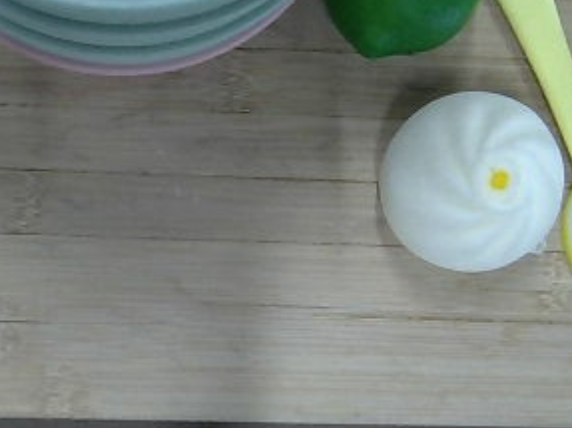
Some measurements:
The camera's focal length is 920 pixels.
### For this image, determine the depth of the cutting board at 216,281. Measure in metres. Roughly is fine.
roughly 0.32 metres

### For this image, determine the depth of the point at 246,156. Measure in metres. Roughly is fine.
roughly 0.32 metres

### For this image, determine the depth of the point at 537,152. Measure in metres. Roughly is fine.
roughly 0.31 metres

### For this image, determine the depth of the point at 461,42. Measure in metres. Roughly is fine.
roughly 0.34 metres

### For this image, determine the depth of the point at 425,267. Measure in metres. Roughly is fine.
roughly 0.33 metres

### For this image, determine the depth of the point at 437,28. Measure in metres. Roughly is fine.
roughly 0.30 metres

